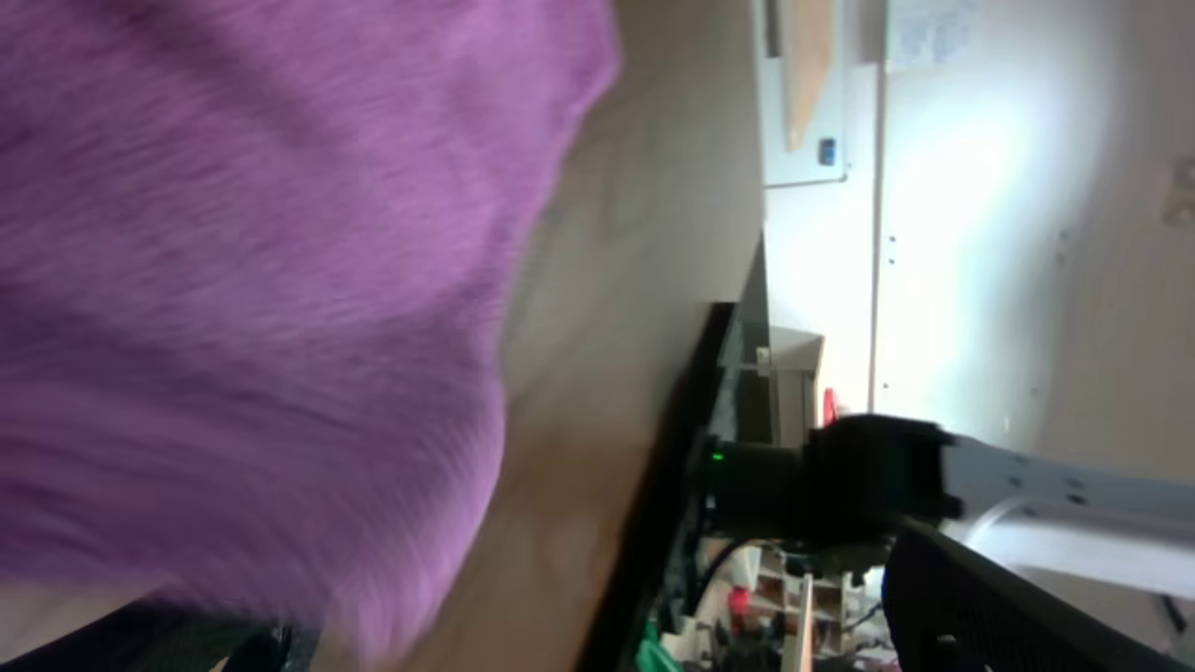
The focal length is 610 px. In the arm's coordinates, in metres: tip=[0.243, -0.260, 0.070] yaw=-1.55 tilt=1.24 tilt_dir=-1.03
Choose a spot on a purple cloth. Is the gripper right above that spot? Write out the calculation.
Purple cloth: pixel (281, 157)
Where the gripper would land: (242, 501)
Gap right in the image ≈ 0.009 m
Gap up in the image ≈ 0.075 m
Image right, in the arm's axes = (cos(yaw), sin(yaw)) = (cos(-1.55), sin(-1.55)) = (0.021, -1.000)
Image up, in the arm's axes = (-sin(yaw), cos(yaw)) = (1.000, 0.021)
Move = gap right * image right + gap up * image up = 0.009 * (0.021, -1.000) + 0.075 * (1.000, 0.021) = (0.075, -0.007) m
Target = tip + move = (0.243, -0.260) + (0.075, -0.007) = (0.318, -0.267) m
Length of the move = sqrt(0.075^2 + (-0.007)^2) = 0.075 m
Lined up (within 0.02 m)? 0.075 >= 0.02, so no
